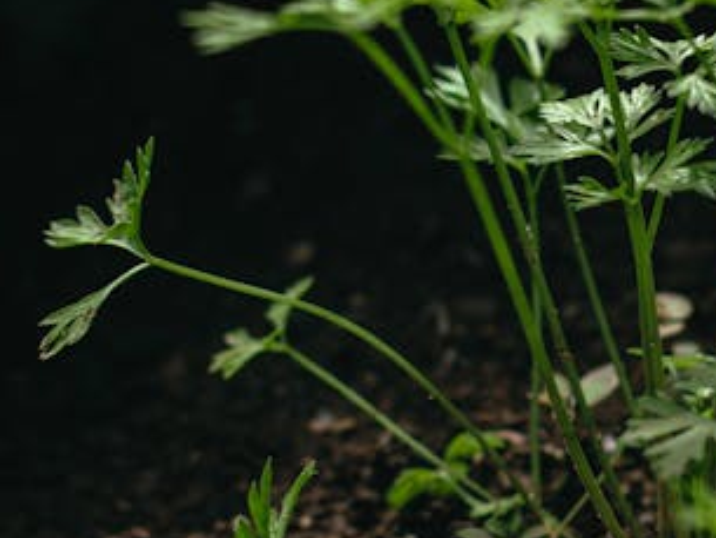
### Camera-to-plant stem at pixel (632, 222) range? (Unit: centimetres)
59.6 centimetres

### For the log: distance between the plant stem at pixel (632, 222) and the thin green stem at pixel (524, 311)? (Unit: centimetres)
2.7 centimetres

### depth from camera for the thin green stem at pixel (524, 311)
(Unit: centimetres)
60.3 centimetres

